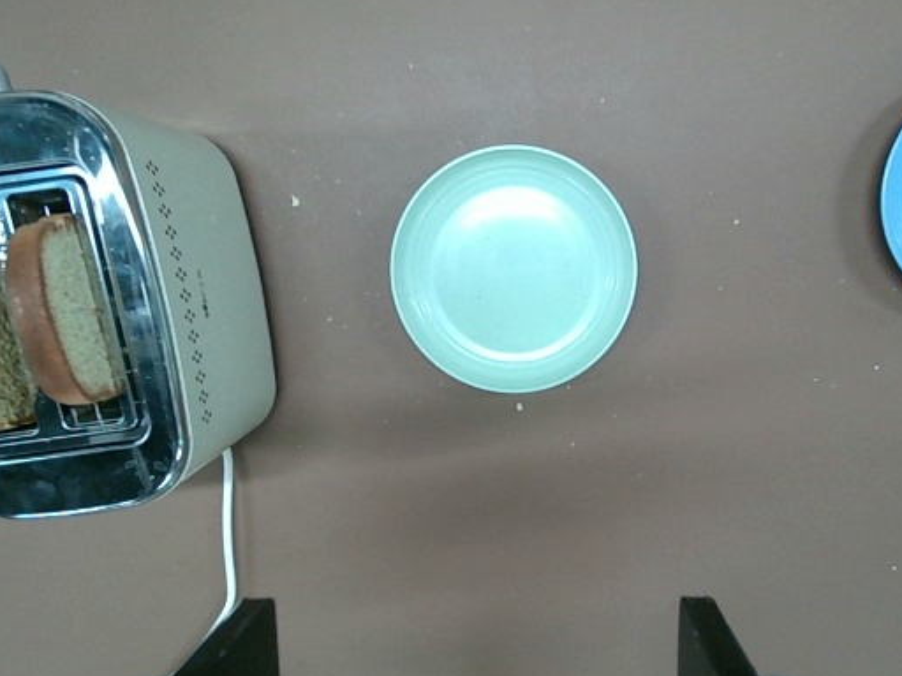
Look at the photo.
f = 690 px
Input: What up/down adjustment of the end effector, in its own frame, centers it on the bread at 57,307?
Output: up 70 millimetres
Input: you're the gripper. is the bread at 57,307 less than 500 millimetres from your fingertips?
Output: yes
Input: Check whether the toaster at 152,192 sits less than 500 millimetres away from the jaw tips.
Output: yes
